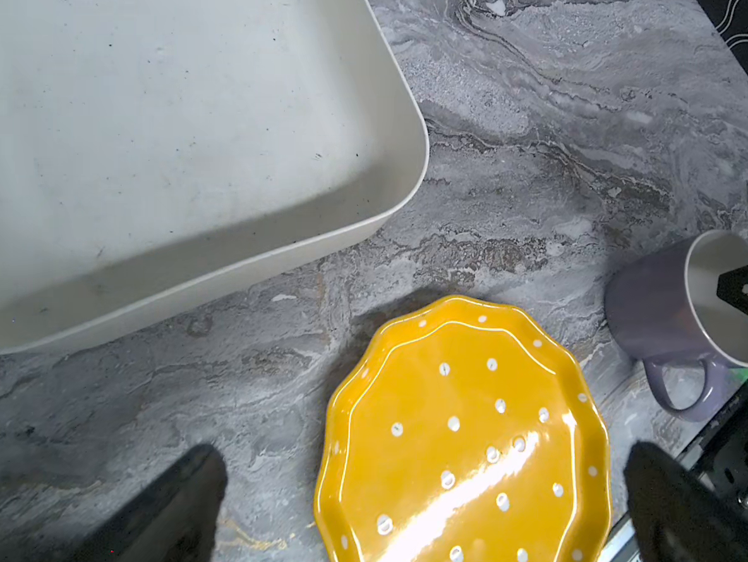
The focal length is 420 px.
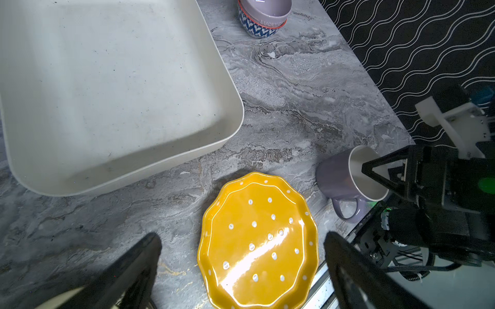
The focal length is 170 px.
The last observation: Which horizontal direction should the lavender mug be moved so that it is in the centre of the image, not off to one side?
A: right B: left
B: left

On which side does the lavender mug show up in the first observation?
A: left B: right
B: right

